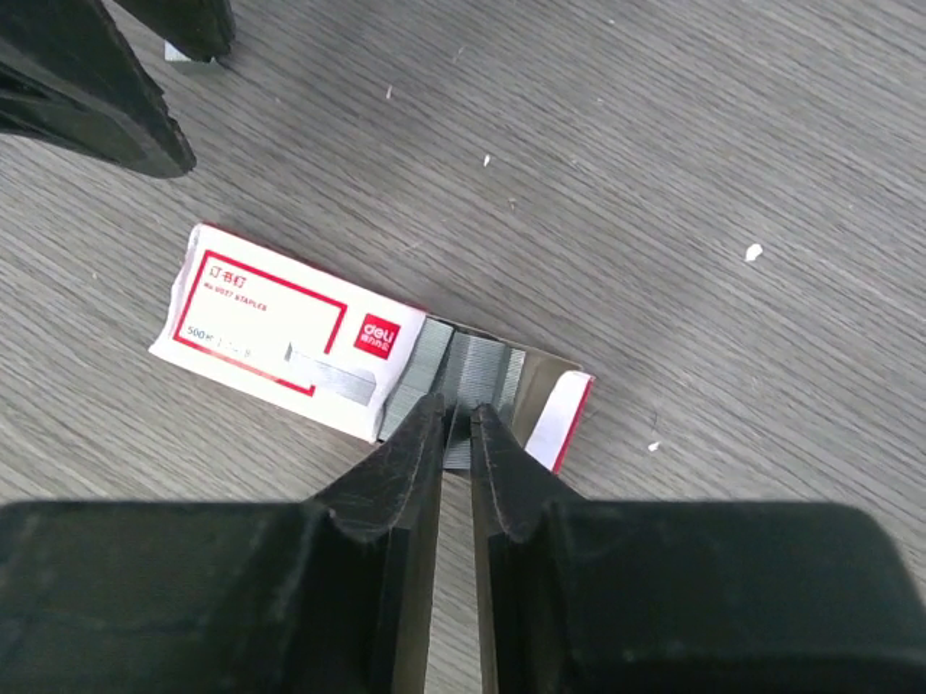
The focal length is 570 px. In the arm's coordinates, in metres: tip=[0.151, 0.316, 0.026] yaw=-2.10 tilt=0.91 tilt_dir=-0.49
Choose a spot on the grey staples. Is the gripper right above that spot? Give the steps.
Grey staples: at (470, 379)
Going straight down, the gripper lands at: (456, 412)
Offset right in the picture ≈ 0.004 m
Offset up in the picture ≈ 0.009 m
Picture right, in the arm's axes = (cos(yaw), sin(yaw)) = (cos(-2.10), sin(-2.10)) = (-0.505, -0.863)
Picture up, in the arm's axes = (-sin(yaw), cos(yaw)) = (0.863, -0.505)
Move = offset right · picture right + offset up · picture up = 0.004 · (-0.505, -0.863) + 0.009 · (0.863, -0.505) = (0.006, -0.008) m
Target = tip + move = (0.151, 0.316) + (0.006, -0.008) = (0.157, 0.308) m
Distance to move = √(0.006² + (-0.008)²) = 0.010 m
Lined up (within 0.02 m)? 0.010 < 0.02, so yes
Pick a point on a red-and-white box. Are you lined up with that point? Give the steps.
Red-and-white box: at (275, 340)
Going straight down, the gripper lands at: (456, 412)
Offset right in the picture ≈ -0.048 m
Offset up in the picture ≈ 0.019 m
Picture right, in the arm's axes = (cos(yaw), sin(yaw)) = (cos(-2.10), sin(-2.10)) = (-0.505, -0.863)
Picture up, in the arm's axes = (-sin(yaw), cos(yaw)) = (0.863, -0.505)
Move = offset right · picture right + offset up · picture up = -0.048 · (-0.505, -0.863) + 0.019 · (0.863, -0.505) = (0.041, 0.032) m
Target = tip + move = (0.151, 0.316) + (0.041, 0.032) = (0.192, 0.348) m
Distance to move = √(0.041² + 0.032²) = 0.052 m
Lined up (within 0.02 m)? 0.052 ≥ 0.02, so no
